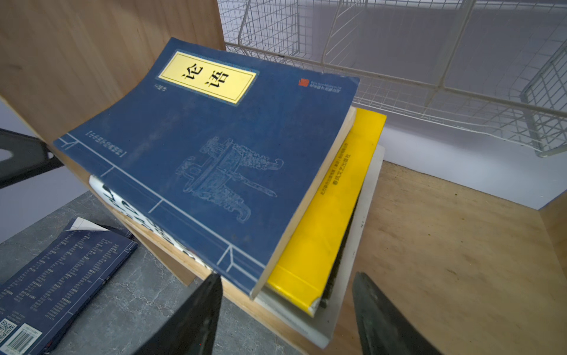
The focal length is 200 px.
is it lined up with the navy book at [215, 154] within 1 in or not No
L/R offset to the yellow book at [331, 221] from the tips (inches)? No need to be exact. About 1 in right, I think.
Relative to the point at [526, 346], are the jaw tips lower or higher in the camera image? The jaw tips are higher in the camera image.
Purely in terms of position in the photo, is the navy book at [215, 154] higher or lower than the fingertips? In the photo, the navy book at [215, 154] appears higher than the fingertips.
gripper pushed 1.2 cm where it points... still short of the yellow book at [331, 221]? Yes
